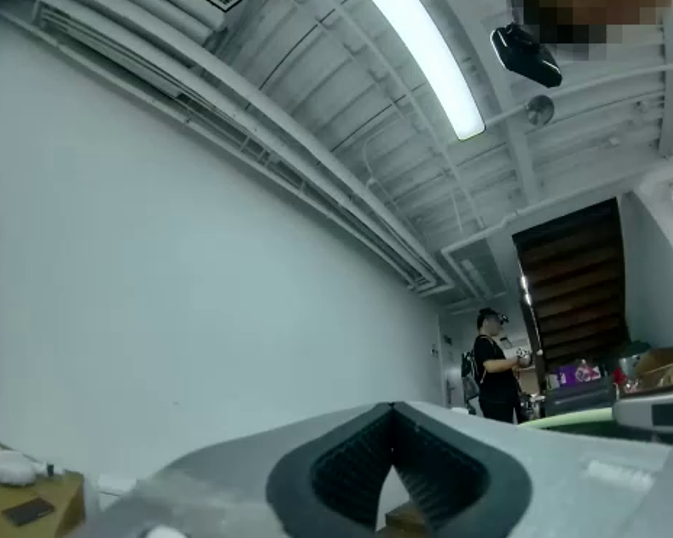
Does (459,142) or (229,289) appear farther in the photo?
(459,142)

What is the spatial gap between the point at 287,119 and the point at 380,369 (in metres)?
1.98

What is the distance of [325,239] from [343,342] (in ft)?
2.89

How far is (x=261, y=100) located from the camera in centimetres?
115.2

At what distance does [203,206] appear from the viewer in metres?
1.25

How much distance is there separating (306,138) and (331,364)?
1.49m

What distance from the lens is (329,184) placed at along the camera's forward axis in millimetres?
1582

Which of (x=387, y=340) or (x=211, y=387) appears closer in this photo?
(x=211, y=387)

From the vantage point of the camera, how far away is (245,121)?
1225mm

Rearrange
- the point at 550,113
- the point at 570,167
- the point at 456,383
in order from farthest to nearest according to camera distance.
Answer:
the point at 456,383 → the point at 570,167 → the point at 550,113

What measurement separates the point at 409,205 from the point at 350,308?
1.15 m

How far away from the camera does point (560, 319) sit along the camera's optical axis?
74.10 inches

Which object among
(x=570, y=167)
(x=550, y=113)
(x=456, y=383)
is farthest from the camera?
(x=456, y=383)

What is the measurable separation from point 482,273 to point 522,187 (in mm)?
1568

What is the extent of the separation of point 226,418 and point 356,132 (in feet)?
6.51

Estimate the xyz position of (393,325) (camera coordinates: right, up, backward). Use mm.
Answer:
(579, -584, -2136)

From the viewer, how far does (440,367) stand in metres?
2.52

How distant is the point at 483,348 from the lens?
58.79 inches

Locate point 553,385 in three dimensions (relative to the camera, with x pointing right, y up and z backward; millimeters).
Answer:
(2149, -1166, -1345)

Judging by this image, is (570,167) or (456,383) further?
(456,383)

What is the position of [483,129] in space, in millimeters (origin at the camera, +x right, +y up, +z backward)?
(816, 854, -996)

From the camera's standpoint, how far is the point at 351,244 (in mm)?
2165

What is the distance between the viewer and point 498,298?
280.0 cm
